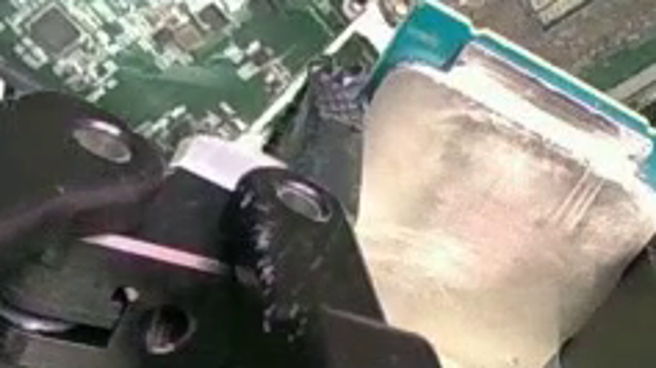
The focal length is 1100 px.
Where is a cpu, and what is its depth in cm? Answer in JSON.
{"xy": [488, 214], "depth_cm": 14.6}
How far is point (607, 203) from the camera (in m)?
0.14
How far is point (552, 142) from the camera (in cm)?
14.0
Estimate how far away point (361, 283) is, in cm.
10.4
